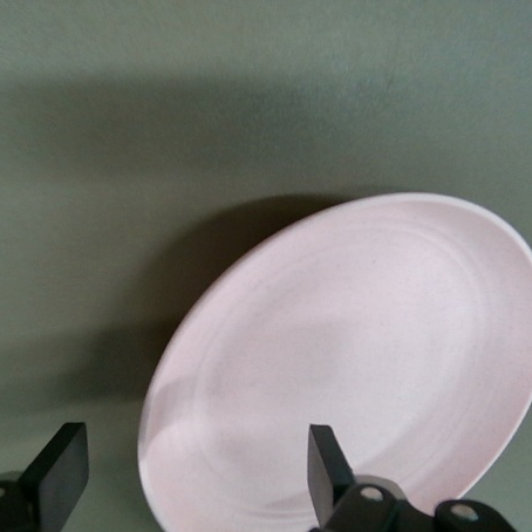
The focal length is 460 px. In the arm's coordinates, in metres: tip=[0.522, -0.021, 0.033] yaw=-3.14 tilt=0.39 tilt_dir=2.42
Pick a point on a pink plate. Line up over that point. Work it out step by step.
Pink plate: at (387, 321)
Going straight down, the gripper lands at: (180, 415)
Gap right in the picture: about 0.103 m
Gap up in the picture: about 0.025 m
Picture right, in the arm's axes = (cos(yaw), sin(yaw)) = (cos(-3.14), sin(-3.14)) = (-1.000, -0.002)
Picture up, in the arm's axes = (-sin(yaw), cos(yaw)) = (0.002, -1.000)
Move = gap right * picture right + gap up * picture up = 0.103 * (-1.000, -0.002) + 0.025 * (0.002, -1.000) = (-0.103, -0.025) m
New position = tip + move = (0.522, -0.021) + (-0.103, -0.025) = (0.419, -0.046) m
Length of the move = sqrt((-0.103)^2 + (-0.025)^2) = 0.106 m
Lined up to begin with (within 0.02 m)? 0.106 >= 0.02, so no
